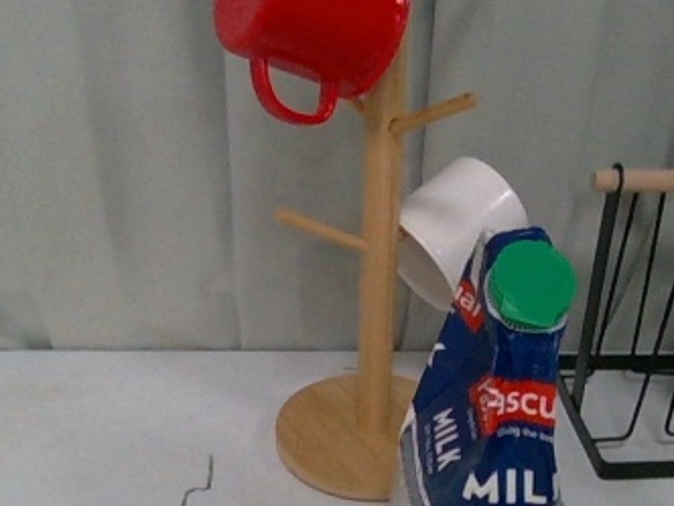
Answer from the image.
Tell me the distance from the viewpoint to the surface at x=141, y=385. 58.5 centimeters
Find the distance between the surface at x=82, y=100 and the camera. 50.8 centimeters
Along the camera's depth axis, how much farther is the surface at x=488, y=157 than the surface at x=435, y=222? 7.3 centimeters
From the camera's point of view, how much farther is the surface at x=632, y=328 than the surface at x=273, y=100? 20.8 centimeters
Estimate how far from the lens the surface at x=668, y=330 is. 59.4 centimeters
